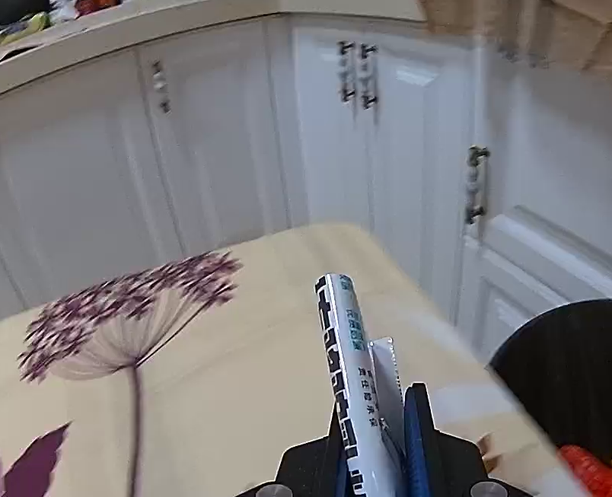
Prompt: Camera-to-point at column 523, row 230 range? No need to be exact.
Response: 580 mm or so.

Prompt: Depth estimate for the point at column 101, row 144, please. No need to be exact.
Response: I'd estimate 944 mm.

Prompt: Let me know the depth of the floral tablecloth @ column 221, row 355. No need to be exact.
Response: Its depth is about 257 mm.

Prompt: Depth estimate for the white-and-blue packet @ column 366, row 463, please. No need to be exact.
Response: About 83 mm from the camera.

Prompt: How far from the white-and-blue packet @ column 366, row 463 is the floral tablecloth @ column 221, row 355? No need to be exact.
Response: Around 184 mm, point to point.

